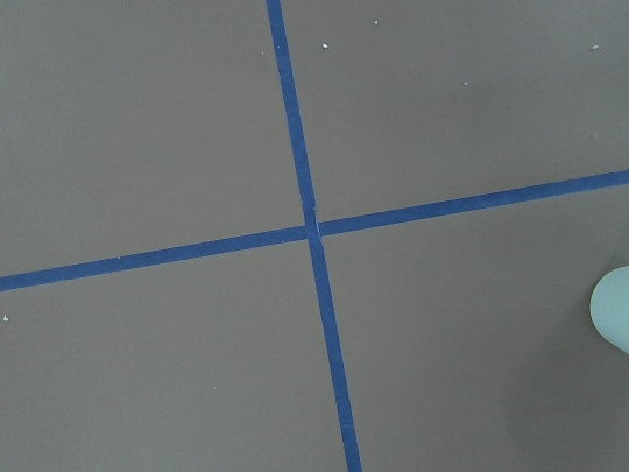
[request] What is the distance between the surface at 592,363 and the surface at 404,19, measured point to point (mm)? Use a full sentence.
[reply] The segment joining the surface at 592,363 and the surface at 404,19 has a length of 272 millimetres.
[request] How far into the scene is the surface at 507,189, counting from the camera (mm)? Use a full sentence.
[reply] The surface at 507,189 lies at roughly 377 millimetres from the camera.
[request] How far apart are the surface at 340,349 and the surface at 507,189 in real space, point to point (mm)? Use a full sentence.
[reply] From the surface at 340,349 to the surface at 507,189 it is 160 millimetres.
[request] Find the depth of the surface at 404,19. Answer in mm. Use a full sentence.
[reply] The camera depth at the surface at 404,19 is 375 millimetres.
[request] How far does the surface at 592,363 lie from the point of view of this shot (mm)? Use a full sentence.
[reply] From the viewpoint of this photo, the surface at 592,363 is 378 millimetres away.
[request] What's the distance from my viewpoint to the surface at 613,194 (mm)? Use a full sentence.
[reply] The range from the camera to the surface at 613,194 is 377 millimetres.
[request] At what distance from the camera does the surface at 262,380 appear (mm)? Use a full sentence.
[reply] From the lens, the surface at 262,380 is about 376 millimetres away.
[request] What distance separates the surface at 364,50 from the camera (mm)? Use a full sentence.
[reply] As far as I can tell, the surface at 364,50 is 375 millimetres from the camera.
